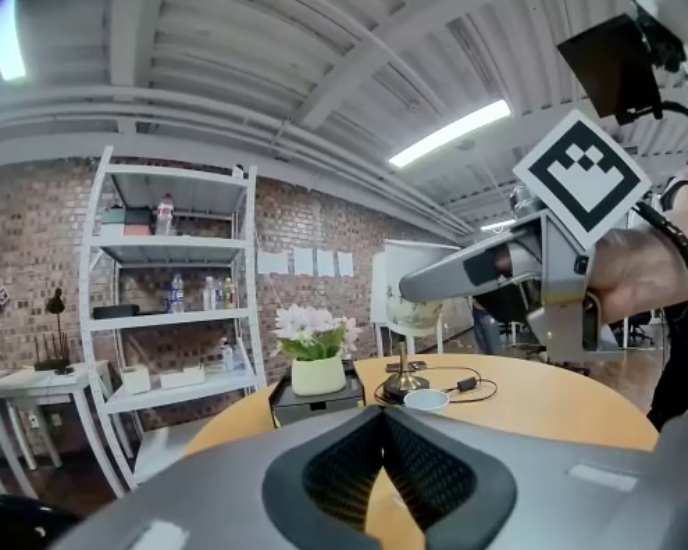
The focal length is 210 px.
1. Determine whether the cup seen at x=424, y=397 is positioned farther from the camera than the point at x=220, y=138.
no
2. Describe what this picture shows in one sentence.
A wide-angle view over a dark gripper shows a round table with a potted flower, a lamp and a small cup, with a second gripper held by a hand on the right and shelves against a brick wall behind.
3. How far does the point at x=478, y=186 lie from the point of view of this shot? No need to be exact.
3.2 m
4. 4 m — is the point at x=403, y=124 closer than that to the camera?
yes
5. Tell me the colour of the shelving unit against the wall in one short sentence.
The shelving unit is white.
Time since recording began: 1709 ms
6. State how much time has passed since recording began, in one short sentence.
1709 ms have passed since recording began.
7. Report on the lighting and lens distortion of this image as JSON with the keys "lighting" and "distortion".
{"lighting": "indoor, lit by bright ceiling lights", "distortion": "strong wide-angle curvature"}
